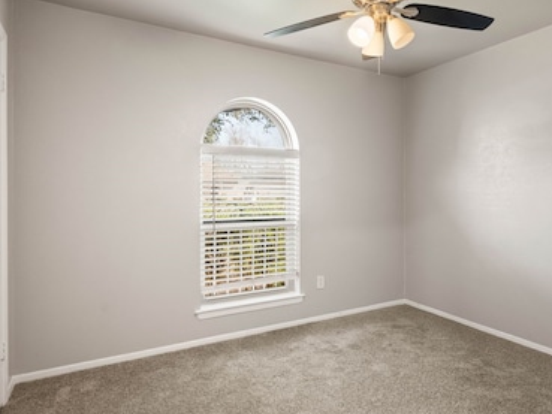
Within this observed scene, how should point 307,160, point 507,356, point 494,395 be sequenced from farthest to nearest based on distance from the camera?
point 307,160 > point 507,356 > point 494,395

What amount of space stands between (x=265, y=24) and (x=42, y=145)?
5.79 ft

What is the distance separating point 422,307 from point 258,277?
179 centimetres

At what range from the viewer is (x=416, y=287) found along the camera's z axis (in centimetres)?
426

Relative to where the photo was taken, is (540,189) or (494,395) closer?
(494,395)

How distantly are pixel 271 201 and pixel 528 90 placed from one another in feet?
7.76

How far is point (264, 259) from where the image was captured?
150 inches

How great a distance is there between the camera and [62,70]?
2.97m

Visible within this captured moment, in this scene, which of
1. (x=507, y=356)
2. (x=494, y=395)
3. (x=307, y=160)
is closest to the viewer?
(x=494, y=395)

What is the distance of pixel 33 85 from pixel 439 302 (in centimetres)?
384

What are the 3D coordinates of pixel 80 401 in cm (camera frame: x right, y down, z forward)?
(-114, 115, 263)

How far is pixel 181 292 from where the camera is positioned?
3.39 meters

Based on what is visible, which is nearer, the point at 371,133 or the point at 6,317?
the point at 6,317

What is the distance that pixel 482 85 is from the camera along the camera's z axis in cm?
343

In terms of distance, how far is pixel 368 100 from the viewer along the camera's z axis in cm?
417

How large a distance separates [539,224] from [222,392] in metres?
2.63

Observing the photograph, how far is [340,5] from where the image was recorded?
2680mm

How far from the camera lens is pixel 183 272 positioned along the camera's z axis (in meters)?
3.39

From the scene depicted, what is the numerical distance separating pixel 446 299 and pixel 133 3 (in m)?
3.64

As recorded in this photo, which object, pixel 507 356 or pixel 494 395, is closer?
pixel 494 395

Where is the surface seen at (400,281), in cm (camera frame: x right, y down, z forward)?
(138, 82, 440)

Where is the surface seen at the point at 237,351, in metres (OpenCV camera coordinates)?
(-0.28, 1.12, 3.27)

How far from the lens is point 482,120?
345cm
